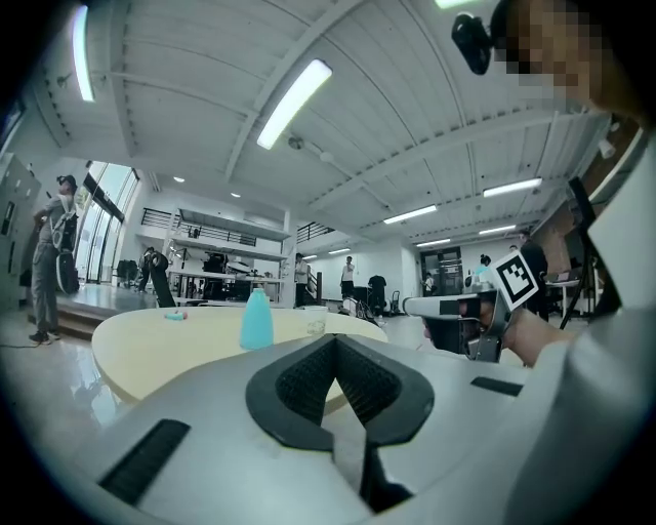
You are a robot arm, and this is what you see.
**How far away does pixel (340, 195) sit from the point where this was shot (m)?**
2.979 m.

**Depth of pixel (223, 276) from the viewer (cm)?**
194.3 cm.

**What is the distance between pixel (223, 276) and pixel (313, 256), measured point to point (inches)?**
175.5 in.

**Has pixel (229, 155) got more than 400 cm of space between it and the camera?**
No.

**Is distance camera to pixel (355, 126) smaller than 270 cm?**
Yes.

